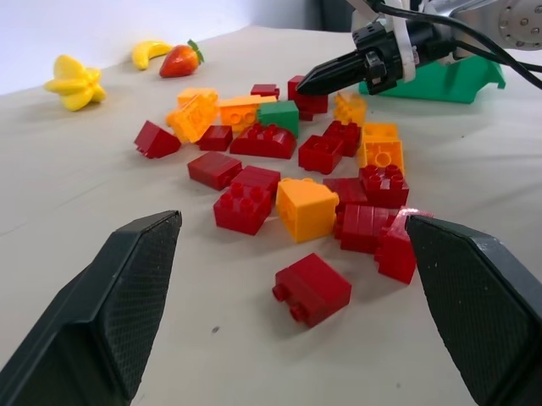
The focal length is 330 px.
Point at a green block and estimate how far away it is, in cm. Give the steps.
Location: (279, 115)
Edges: (257, 119), (299, 119)
Apparent size = 299 - 257 = 42 px
Actual size ≈ 4.1 cm
Depth = focal length × actual size / apparent size = 330 × 4.1 / 42 = 32.2 cm
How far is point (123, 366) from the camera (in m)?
0.064
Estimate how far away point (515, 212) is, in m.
0.232
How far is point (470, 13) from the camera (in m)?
0.285
